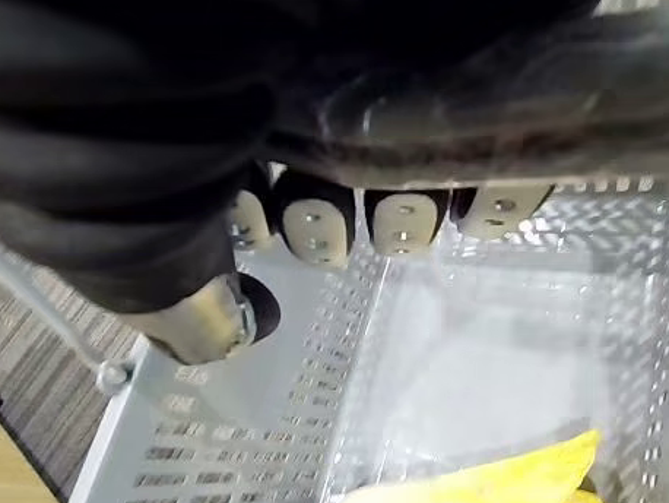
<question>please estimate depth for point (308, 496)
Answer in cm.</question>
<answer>It's about 32.4 cm away.</answer>
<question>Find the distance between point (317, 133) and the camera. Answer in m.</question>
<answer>It's roughly 0.065 m from the lens.</answer>
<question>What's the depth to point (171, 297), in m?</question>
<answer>Estimated at 0.077 m.</answer>
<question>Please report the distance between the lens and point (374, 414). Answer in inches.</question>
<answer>I'd say 13.6 in.</answer>
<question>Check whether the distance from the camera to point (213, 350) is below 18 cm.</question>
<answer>Yep.</answer>
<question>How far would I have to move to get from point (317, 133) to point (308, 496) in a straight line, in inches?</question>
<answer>That's roughly 12.9 in.</answer>
